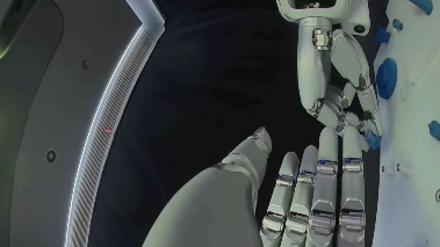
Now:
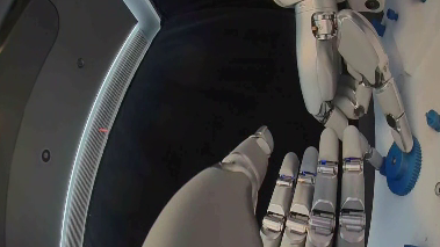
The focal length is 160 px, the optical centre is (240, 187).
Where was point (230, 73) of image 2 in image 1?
[235, 75]
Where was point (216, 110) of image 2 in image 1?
[221, 112]
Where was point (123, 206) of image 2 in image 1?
[128, 207]
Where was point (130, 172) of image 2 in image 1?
[135, 173]
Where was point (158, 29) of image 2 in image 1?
[162, 31]
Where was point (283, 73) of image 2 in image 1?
[288, 75]
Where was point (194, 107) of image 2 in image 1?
[199, 108]
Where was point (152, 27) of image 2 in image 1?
[157, 28]
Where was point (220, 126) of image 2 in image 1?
[225, 128]
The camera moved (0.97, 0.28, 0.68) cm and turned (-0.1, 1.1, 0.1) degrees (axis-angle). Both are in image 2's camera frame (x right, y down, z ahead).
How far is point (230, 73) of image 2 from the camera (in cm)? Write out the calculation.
In image 1: (235, 75)
Lens distortion: too large to triangulate
Depth ≈ 69.3 cm
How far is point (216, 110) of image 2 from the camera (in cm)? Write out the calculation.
In image 1: (221, 112)
Lens distortion: too large to triangulate
Depth ≈ 66.8 cm
